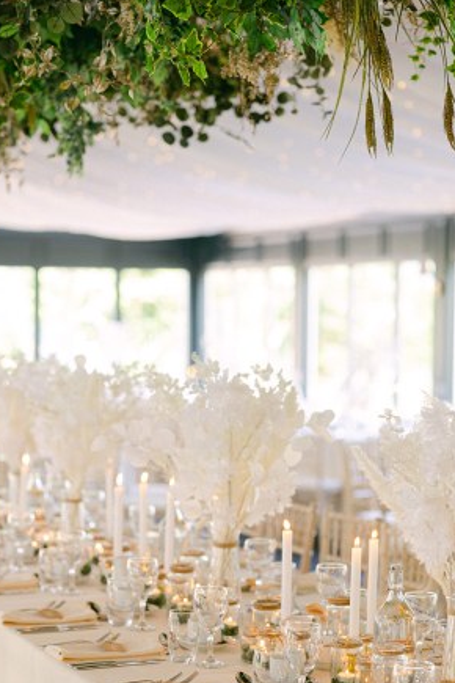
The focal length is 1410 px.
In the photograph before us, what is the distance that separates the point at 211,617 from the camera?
373 cm

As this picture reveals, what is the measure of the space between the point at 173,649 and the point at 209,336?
39.9 ft

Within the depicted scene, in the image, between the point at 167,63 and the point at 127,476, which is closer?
the point at 167,63

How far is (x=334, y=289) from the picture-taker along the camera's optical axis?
14.0 meters

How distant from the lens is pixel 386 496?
336 centimetres

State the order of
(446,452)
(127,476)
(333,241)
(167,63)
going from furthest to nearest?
(333,241)
(127,476)
(167,63)
(446,452)

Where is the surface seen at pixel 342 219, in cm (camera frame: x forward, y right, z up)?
(1321, 108, 115)

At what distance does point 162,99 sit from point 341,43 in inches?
66.4

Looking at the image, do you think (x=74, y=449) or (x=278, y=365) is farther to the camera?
(x=278, y=365)

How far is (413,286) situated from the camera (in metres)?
12.8

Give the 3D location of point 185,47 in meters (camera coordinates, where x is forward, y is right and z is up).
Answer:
(3.60, -0.11, 0.75)

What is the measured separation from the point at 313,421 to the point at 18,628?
3.51ft

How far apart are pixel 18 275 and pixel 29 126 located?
9376 mm

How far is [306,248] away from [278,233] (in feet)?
1.69

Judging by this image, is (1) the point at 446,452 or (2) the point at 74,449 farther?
(2) the point at 74,449

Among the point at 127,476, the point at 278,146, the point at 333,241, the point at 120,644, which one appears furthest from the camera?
the point at 333,241

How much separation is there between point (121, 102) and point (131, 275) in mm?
9613

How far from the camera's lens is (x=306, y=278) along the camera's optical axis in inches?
565

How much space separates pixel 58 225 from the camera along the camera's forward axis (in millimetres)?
13315

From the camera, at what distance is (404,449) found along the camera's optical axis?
130 inches

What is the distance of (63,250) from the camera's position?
1553 centimetres

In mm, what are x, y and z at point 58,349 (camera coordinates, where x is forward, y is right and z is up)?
(15505, -1858, -87)

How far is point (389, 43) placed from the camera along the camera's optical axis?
5.08 metres
